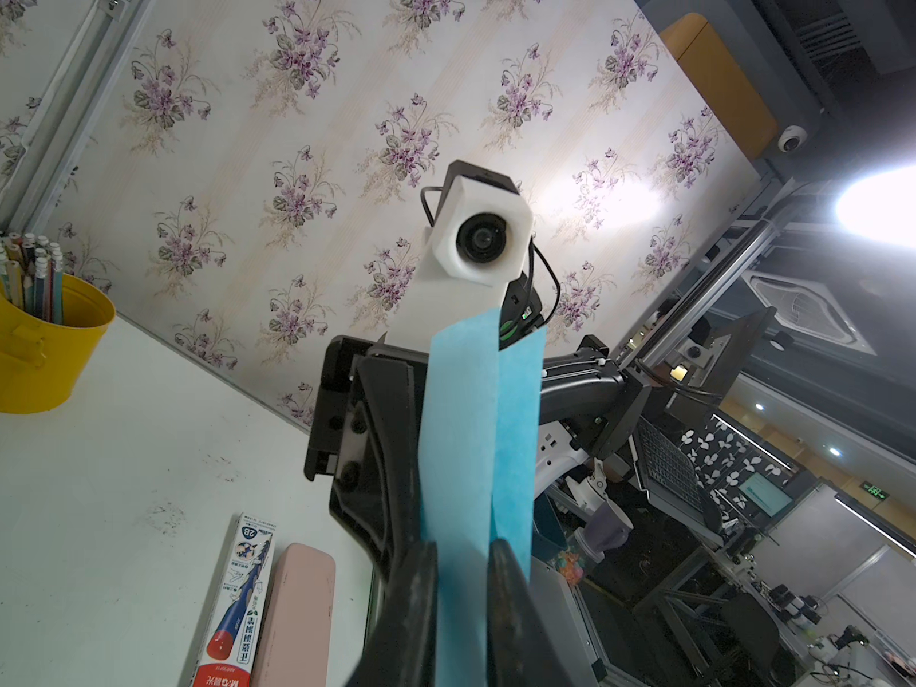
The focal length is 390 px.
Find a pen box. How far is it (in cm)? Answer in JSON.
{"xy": [227, 647], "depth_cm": 36.9}
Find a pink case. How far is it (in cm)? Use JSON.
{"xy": [292, 654], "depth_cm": 39.1}
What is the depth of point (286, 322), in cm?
77.5
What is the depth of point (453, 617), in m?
0.098
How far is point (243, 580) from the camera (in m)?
0.425
